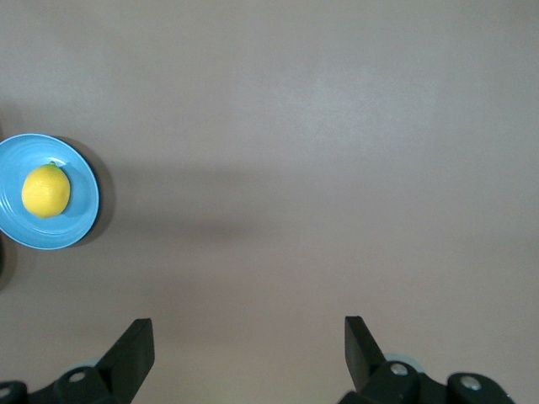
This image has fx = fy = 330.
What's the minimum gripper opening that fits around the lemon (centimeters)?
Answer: Around 8.0 cm
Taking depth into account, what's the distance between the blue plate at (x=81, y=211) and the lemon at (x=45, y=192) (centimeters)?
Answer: Around 6.7 cm
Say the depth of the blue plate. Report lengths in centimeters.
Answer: Around 56.8 cm
